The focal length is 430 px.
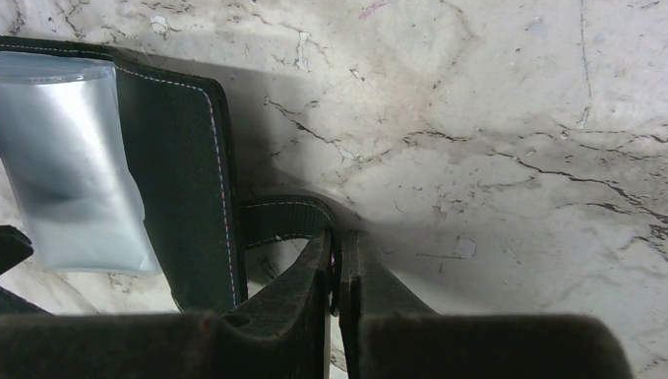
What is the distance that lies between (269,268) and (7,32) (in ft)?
0.517

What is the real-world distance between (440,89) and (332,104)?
35 millimetres

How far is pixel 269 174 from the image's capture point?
6.28 inches

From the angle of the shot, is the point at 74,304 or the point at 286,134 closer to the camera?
the point at 286,134

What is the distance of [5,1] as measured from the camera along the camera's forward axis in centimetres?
18.8

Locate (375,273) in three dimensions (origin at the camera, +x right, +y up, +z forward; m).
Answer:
(0.010, -0.020, 0.100)

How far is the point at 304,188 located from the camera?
0.154 m

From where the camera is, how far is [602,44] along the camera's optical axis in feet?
0.307

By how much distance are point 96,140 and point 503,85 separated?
147mm

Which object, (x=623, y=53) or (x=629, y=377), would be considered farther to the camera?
(x=623, y=53)

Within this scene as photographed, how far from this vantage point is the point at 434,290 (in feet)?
0.480

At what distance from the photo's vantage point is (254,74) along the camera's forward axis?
144 mm

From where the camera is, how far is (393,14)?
0.114m

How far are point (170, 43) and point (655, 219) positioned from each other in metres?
0.161

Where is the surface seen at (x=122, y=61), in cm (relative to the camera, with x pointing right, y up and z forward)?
(-7.5, 4.6, 15.6)

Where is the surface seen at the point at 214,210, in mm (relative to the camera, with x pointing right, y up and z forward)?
(-41, -7, 153)

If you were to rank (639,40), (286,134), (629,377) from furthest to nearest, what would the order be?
(286,134) → (639,40) → (629,377)

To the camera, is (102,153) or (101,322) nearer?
(101,322)

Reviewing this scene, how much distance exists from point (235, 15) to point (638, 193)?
0.418 ft

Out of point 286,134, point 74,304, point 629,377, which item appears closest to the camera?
point 629,377

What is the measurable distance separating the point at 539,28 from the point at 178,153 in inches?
4.71

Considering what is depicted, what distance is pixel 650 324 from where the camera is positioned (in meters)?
0.115

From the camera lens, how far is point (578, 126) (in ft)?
0.338
